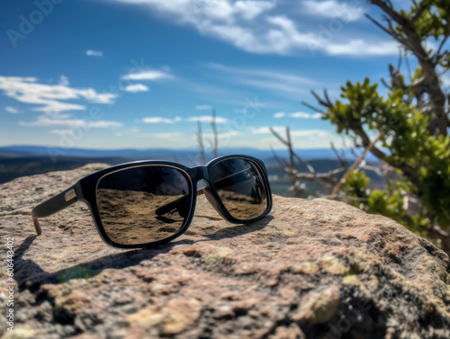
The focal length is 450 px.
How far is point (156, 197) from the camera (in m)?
0.337
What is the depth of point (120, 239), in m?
0.305
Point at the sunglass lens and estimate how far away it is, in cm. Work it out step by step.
Location: (143, 203)
Edges: (100, 214), (191, 191)
Span in pixels = sqrt((191 - 100)**2 + (214 - 191)**2) = 94 px
True span ~ 6.8 cm
Depth = focal length * true span / span in pixels = 450 * 6.8 / 94 = 32.6 cm
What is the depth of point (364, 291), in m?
0.238
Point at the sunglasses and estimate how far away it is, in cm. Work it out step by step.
Location: (165, 197)
Edges: (31, 213), (269, 186)
Span in pixels = sqrt((269 - 31)**2 + (213 - 186)**2) = 240 px
True span ~ 17.7 cm
Depth = focal length * true span / span in pixels = 450 * 17.7 / 240 = 33.2 cm
